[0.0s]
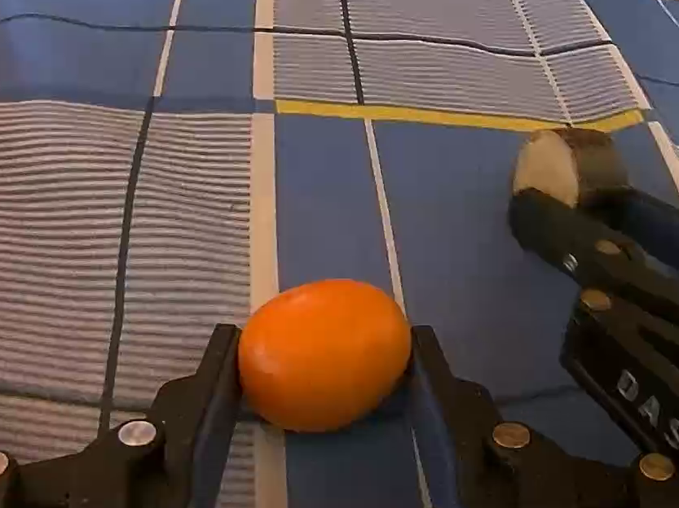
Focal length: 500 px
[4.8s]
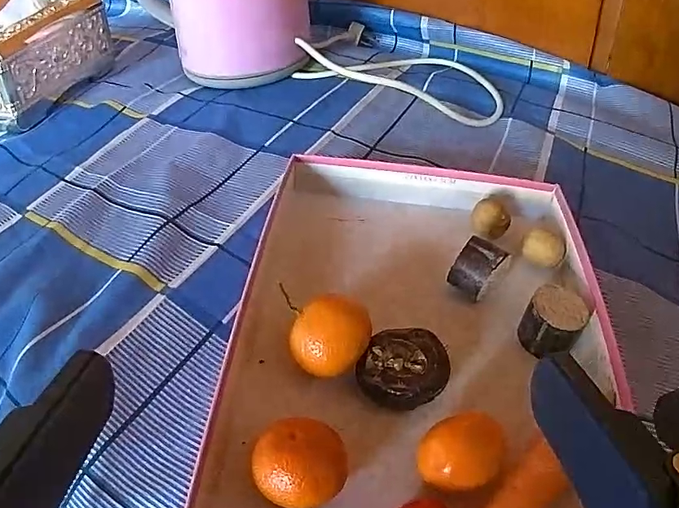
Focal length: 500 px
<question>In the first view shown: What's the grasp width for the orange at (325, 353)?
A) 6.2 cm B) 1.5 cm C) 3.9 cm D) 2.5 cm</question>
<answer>C) 3.9 cm</answer>
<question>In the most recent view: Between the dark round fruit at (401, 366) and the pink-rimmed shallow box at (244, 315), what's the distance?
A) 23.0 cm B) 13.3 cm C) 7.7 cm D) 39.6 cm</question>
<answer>C) 7.7 cm</answer>
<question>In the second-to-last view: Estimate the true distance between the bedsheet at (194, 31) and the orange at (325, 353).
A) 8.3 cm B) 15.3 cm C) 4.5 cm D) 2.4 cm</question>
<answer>B) 15.3 cm</answer>
